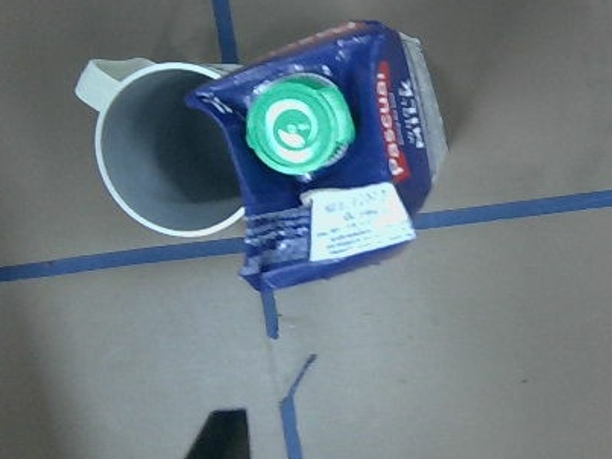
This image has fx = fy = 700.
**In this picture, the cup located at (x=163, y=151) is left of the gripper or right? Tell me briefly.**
Confirmed: left.

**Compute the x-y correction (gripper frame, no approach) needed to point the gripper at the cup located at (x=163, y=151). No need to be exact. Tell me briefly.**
It's 15 cm to the left and 5 cm up.

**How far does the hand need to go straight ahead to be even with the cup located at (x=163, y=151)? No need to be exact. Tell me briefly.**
Estimated 23 cm.

